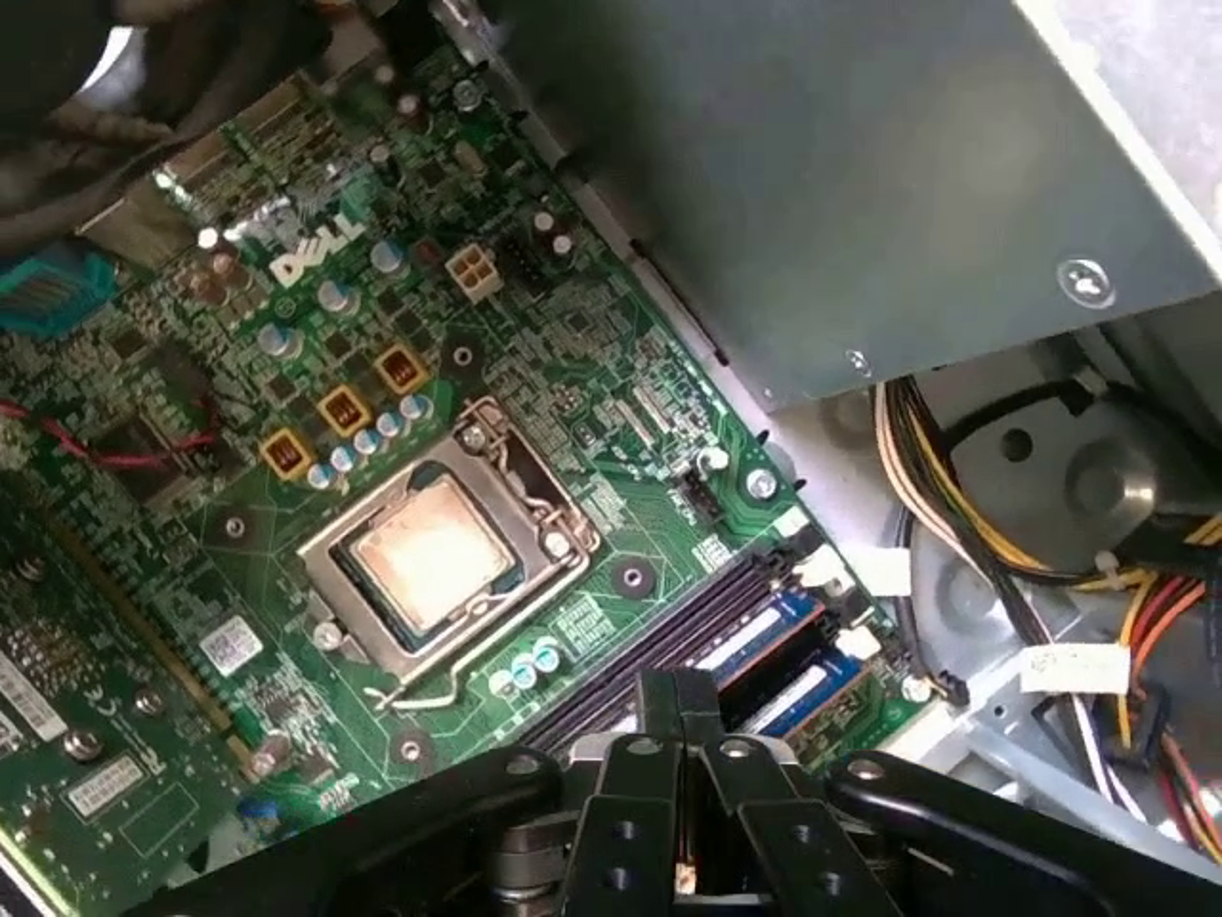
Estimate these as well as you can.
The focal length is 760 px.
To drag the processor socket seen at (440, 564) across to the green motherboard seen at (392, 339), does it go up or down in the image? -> up
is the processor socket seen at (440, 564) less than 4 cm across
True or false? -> False.
